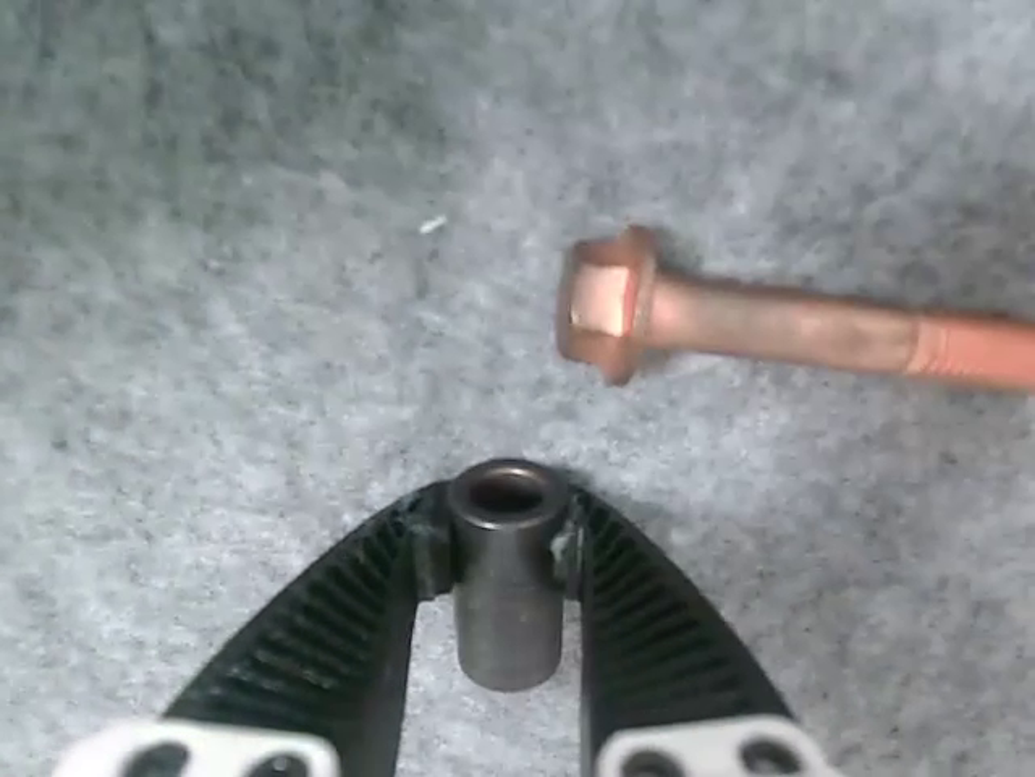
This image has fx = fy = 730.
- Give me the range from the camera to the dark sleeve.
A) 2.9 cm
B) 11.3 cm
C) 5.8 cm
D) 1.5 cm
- B) 11.3 cm
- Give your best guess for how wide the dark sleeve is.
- 1.8 cm
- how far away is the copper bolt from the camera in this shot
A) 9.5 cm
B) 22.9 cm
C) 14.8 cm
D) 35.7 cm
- A) 9.5 cm
